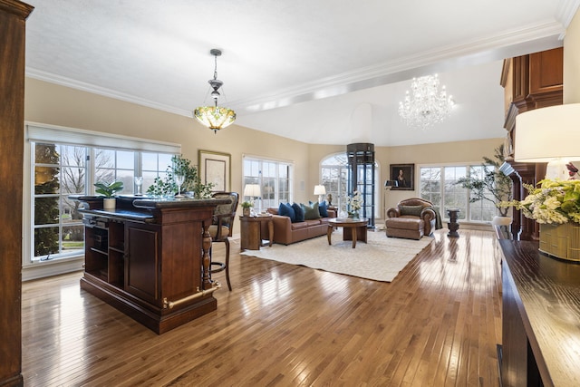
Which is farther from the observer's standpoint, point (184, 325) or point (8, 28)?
point (184, 325)

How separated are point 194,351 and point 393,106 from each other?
319 inches

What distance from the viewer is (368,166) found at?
28.2ft

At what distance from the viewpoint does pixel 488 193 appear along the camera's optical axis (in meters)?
8.30

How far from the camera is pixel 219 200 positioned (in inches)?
108

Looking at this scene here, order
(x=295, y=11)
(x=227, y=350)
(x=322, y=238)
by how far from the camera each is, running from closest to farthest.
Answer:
(x=227, y=350) → (x=295, y=11) → (x=322, y=238)

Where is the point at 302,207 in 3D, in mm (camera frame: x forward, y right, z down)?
(6531, 289, 321)

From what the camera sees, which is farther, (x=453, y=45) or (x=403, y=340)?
(x=453, y=45)

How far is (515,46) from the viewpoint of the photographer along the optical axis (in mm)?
2906

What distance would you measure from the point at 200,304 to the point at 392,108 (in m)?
7.73

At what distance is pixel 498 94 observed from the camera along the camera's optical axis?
7012mm

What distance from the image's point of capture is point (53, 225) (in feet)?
13.3

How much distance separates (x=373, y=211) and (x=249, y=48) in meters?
6.58

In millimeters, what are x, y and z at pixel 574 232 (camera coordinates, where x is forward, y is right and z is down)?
(1283, 1320, 181)

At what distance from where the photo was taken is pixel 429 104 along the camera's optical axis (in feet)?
20.7

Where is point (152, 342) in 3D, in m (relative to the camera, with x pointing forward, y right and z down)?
(2.26, -1.12, 1.22)

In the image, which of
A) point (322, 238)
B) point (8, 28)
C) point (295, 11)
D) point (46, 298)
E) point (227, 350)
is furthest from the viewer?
point (322, 238)

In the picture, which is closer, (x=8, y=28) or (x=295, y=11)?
(x=8, y=28)

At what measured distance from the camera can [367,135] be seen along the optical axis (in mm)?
8438

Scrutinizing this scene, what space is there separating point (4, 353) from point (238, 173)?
19.1ft

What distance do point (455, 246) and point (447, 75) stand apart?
4185mm

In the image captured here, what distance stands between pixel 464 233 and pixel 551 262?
24.2 ft

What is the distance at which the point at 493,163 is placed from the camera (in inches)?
295
